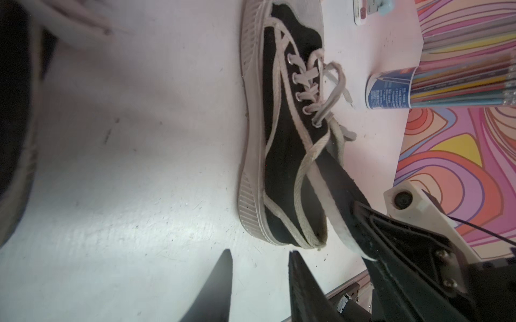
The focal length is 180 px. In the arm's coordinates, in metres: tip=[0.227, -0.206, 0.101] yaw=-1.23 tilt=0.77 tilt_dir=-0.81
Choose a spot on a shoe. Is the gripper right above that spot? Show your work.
Shoe: pixel (285, 197)
Where the gripper would land: (193, 206)
Gap right in the picture ≈ 0.047 m
Gap up in the picture ≈ 0.014 m
Picture right, in the arm's axes = (cos(yaw), sin(yaw)) = (cos(-1.23), sin(-1.23)) = (0.334, -0.942)
Picture up, in the arm's axes = (-sin(yaw), cos(yaw)) = (0.942, 0.334)
Move = gap right × picture right + gap up × picture up = 0.047 × (0.334, -0.942) + 0.014 × (0.942, 0.334) = (0.029, -0.040) m
New position = tip + move = (0.227, -0.206) + (0.029, -0.040) = (0.256, -0.246) m
Length of the move = √(0.029² + (-0.040)²) = 0.049 m
Lined up (within 0.02 m)? 0.049 ≥ 0.02, so no
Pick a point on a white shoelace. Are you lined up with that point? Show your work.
White shoelace: pixel (319, 106)
Where the gripper would land: (193, 206)
Gap right in the picture ≈ 0.081 m
Gap up in the picture ≈ 0.078 m
Picture right, in the arm's axes = (cos(yaw), sin(yaw)) = (cos(-1.23), sin(-1.23)) = (0.334, -0.942)
Picture up, in the arm's axes = (-sin(yaw), cos(yaw)) = (0.942, 0.334)
Move = gap right × picture right + gap up × picture up = 0.081 × (0.334, -0.942) + 0.078 × (0.942, 0.334) = (0.101, -0.050) m
New position = tip + move = (0.227, -0.206) + (0.101, -0.050) = (0.328, -0.256) m
Length of the move = √(0.101² + (-0.050)²) = 0.113 m
Lined up (within 0.02 m)? 0.113 ≥ 0.02, so no
